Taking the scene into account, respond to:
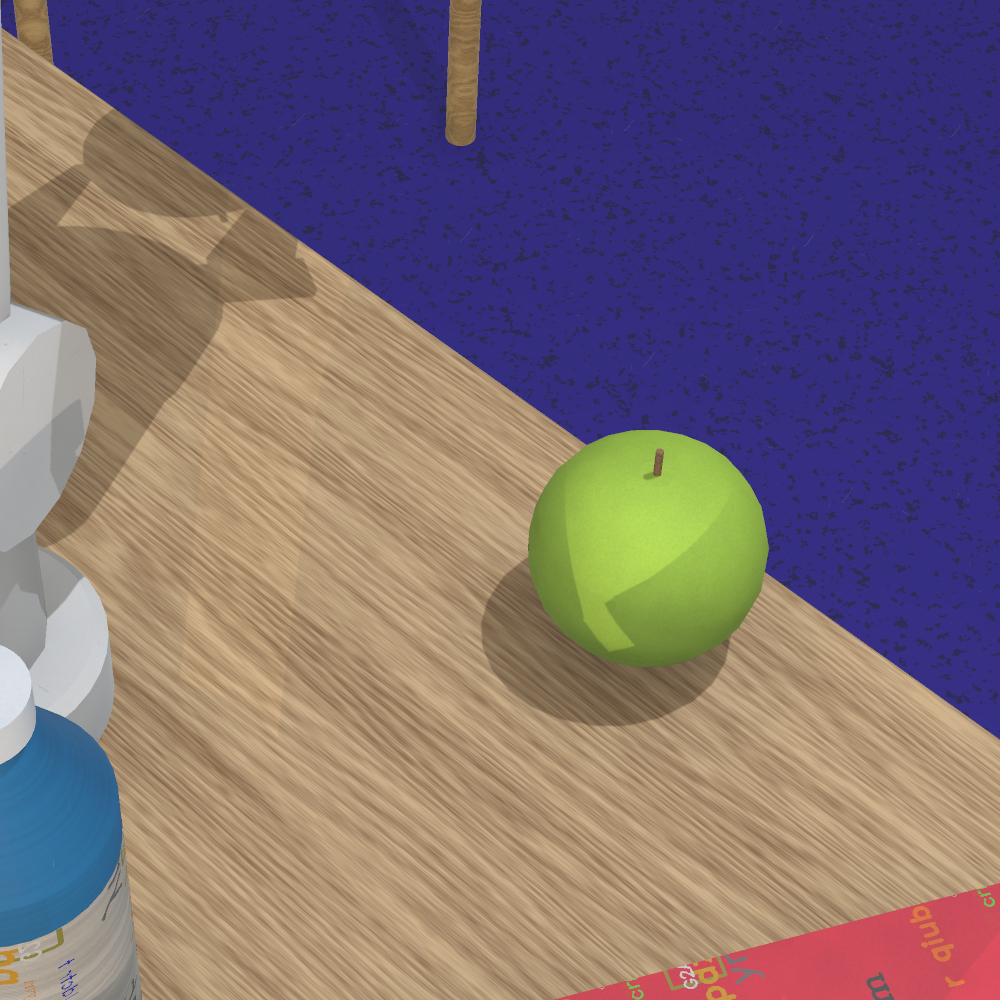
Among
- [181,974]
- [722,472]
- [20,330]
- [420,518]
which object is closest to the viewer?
[20,330]

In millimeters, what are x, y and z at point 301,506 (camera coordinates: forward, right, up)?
(895, -67, -2)

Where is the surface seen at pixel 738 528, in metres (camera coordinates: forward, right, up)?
(0.816, 0.074, -0.009)

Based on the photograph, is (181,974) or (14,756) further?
(181,974)

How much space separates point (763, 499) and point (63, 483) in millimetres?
1463

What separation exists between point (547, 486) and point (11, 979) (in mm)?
248

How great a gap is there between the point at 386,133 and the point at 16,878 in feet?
6.099

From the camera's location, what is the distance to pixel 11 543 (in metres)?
0.729

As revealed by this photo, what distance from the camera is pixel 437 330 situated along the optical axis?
228.9cm

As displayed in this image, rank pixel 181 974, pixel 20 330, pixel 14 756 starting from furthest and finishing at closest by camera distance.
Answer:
pixel 181 974
pixel 20 330
pixel 14 756

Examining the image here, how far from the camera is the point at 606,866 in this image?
80.3cm

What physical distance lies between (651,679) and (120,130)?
327mm

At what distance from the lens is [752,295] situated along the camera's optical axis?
2.334m

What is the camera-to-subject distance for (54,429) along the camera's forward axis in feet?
2.399

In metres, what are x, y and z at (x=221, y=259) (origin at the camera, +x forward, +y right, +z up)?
(0.974, -0.103, 0.089)

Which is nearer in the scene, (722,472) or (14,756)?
(14,756)

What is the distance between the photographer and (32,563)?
0.776 metres

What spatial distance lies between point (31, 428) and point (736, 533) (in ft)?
0.739

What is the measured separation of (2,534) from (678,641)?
0.217 metres

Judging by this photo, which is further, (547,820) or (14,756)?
(547,820)

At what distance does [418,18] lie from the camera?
257.6 centimetres

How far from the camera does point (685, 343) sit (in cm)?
229.0

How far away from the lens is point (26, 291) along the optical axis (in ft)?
3.146
